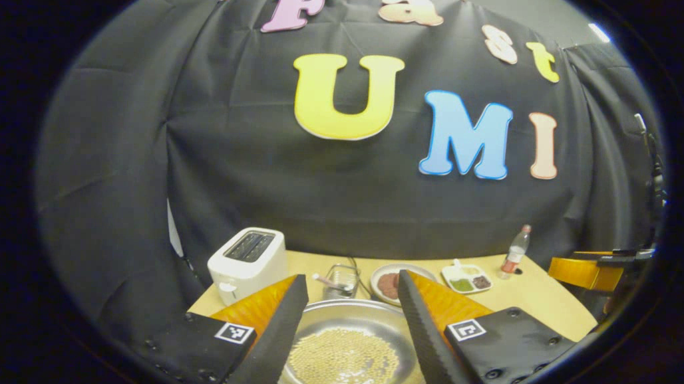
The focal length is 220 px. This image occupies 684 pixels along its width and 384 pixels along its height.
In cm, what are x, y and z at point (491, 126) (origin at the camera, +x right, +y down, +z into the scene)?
(53.2, -26.1, 58.6)

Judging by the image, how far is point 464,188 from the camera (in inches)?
26.05

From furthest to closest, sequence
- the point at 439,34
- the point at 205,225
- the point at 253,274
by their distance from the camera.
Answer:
the point at 205,225 → the point at 439,34 → the point at 253,274

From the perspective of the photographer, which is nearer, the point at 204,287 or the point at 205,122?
the point at 205,122

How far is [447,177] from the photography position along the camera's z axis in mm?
655

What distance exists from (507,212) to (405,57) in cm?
78.0

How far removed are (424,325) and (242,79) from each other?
84.0 cm

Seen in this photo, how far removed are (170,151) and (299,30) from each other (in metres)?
0.754

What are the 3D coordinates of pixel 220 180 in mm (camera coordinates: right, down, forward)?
(-465, -47, 718)

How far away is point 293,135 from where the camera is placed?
649 mm

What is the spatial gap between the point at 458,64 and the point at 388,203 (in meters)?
0.636

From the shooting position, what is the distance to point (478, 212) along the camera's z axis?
2.248ft

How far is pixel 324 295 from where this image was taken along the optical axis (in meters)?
0.510

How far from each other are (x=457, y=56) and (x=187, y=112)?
3.511ft

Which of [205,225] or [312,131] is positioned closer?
[312,131]

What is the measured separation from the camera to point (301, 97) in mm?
611

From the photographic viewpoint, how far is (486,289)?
0.513 m

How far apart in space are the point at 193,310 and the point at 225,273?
241mm

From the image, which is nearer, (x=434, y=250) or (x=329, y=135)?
(x=329, y=135)

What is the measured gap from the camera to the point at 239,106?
627 millimetres

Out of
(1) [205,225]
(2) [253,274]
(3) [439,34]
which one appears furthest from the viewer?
(1) [205,225]

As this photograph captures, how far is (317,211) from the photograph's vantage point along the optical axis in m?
0.730

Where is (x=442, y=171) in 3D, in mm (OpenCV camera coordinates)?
(338, -79, 658)
